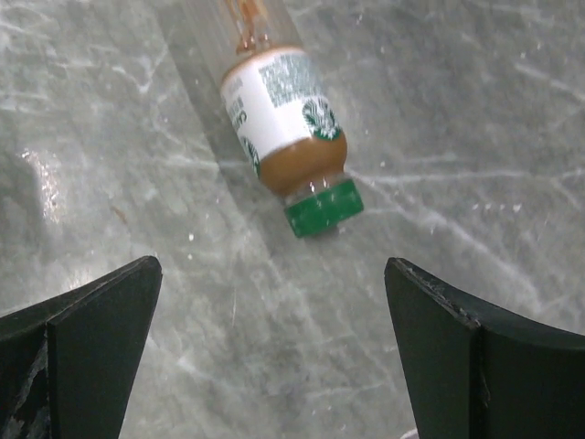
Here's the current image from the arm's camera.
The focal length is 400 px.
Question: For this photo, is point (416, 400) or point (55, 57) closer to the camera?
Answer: point (416, 400)

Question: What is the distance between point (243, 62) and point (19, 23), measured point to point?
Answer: 146 mm

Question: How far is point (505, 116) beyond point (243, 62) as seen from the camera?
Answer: 77 mm

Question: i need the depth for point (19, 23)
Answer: 228 mm

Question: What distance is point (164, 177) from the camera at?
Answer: 229 mm

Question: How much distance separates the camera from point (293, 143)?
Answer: 190 mm

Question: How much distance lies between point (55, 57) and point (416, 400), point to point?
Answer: 256 mm

